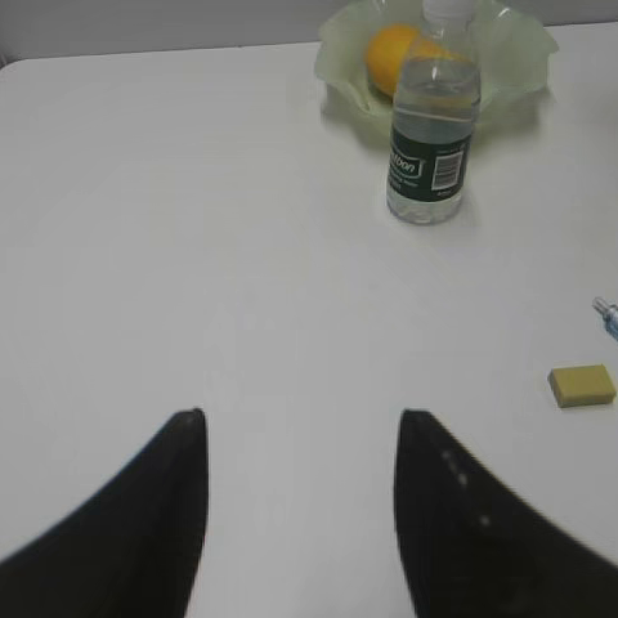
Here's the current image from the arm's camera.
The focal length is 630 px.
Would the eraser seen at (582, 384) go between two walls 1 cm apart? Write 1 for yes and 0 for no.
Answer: 0
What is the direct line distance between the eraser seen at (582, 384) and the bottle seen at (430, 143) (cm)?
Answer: ~18.4 cm.
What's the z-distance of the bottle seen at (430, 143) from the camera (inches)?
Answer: ~17.2 in.
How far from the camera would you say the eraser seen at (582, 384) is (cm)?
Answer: ~38.2 cm.
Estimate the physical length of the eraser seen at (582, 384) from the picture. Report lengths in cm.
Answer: ~3.6 cm.
